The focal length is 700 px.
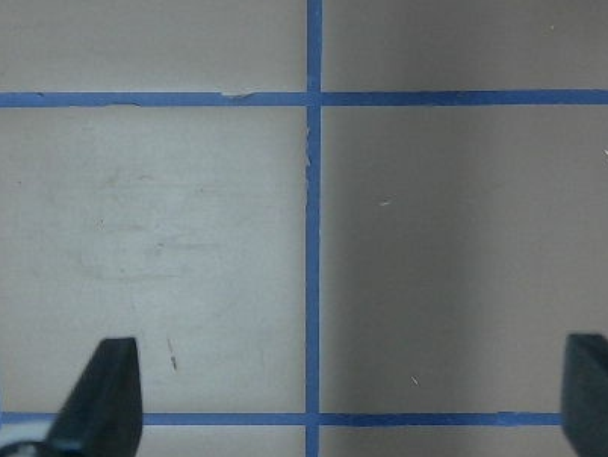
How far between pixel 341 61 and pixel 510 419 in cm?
28.5

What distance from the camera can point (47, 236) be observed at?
1.614 feet

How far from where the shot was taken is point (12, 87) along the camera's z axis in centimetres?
46.9

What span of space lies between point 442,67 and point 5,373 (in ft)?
1.24

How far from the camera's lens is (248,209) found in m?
0.49

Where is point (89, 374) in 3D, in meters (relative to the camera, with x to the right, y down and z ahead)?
(-0.038, 0.026, 0.124)

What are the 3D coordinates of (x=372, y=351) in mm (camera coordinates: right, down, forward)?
(49, 88, 511)

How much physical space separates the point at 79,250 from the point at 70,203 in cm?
3.4

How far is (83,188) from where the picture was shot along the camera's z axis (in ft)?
1.59

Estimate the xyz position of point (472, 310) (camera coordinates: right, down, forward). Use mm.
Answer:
(120, 58, 506)

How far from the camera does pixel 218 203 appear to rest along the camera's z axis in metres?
0.49

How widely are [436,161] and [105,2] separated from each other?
0.25 m

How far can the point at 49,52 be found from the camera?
1.524ft

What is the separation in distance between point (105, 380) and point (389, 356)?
0.41m

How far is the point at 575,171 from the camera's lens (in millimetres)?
488

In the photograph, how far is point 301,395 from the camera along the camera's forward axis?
516 millimetres

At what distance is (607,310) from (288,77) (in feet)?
0.92

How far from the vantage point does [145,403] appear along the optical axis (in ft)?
1.69
